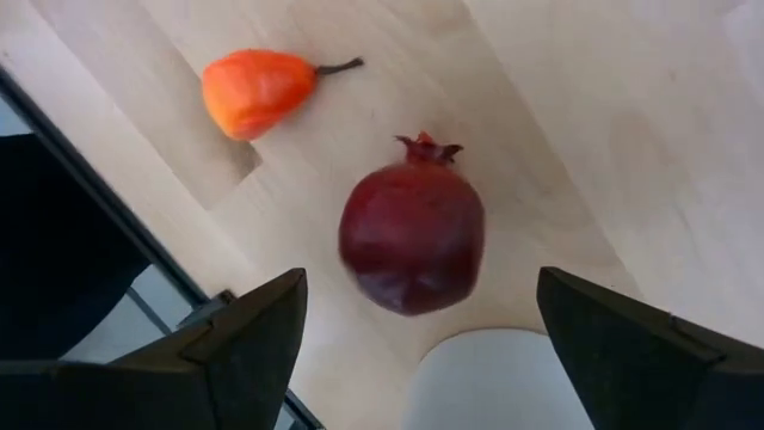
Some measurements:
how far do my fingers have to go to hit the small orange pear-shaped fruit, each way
4.9 cm left, 5.1 cm up and 2.4 cm forward to get there.
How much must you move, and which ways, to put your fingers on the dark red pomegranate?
It needs 0.4 cm left, 1.6 cm up and 0.6 cm back.
